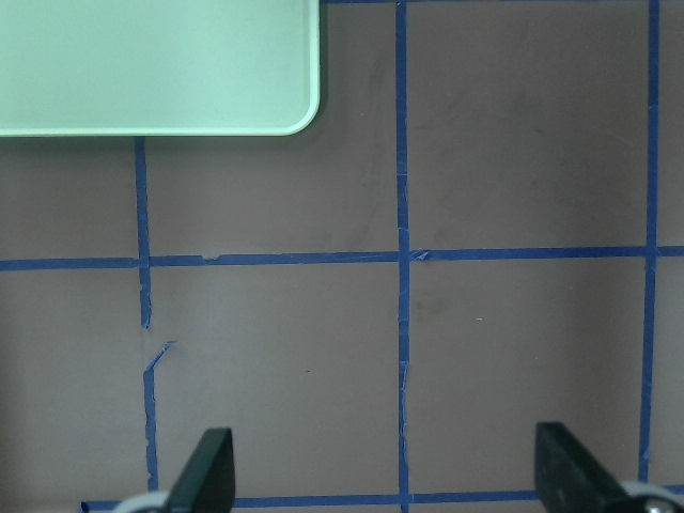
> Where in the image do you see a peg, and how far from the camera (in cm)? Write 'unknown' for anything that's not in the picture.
unknown
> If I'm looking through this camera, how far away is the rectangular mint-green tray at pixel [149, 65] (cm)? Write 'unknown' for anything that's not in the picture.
44.7
